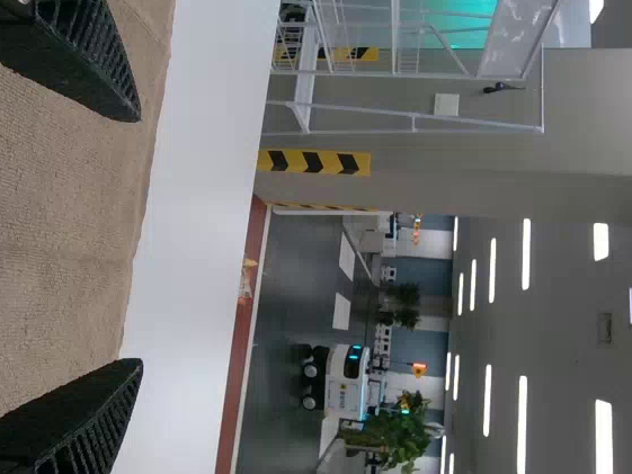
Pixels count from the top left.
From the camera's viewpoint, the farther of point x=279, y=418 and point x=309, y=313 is point x=309, y=313.
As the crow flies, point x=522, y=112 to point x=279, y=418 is 3.23 m.
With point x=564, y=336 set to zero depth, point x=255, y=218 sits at -1.53 m.
